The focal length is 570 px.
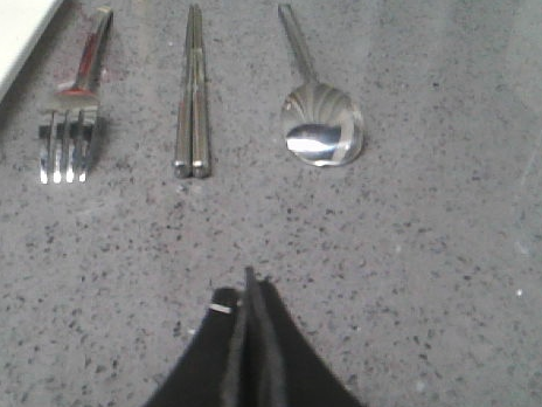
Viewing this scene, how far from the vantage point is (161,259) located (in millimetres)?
193

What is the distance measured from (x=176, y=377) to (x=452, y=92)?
0.252 meters

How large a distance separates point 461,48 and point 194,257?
0.227 meters

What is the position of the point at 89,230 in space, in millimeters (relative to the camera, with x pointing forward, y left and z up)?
(201, 64, -10)

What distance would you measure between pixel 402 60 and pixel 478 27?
0.077 m

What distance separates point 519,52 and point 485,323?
216 millimetres

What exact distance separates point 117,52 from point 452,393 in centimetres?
24.6

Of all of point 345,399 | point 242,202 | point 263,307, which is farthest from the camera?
point 242,202

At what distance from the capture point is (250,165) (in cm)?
23.8

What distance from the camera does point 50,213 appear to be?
0.207 meters

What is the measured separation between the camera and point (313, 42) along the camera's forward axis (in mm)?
339

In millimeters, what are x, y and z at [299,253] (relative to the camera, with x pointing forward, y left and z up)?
(199, -10, -17)

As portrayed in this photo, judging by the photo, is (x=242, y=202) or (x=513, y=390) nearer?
(x=513, y=390)

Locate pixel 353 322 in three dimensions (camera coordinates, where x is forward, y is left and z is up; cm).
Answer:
(17.7, -2.5, -3.5)

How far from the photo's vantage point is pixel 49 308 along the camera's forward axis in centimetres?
17.4

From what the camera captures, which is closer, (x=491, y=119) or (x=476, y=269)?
(x=476, y=269)

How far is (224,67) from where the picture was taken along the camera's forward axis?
30.7 centimetres

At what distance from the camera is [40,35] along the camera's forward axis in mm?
308

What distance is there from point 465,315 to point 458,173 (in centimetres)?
7.7

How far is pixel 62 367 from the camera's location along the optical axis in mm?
158

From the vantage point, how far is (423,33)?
13.98 inches

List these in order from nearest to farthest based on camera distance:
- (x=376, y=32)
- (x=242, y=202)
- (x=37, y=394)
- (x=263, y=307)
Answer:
(x=263, y=307)
(x=37, y=394)
(x=242, y=202)
(x=376, y=32)

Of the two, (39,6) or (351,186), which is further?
(39,6)
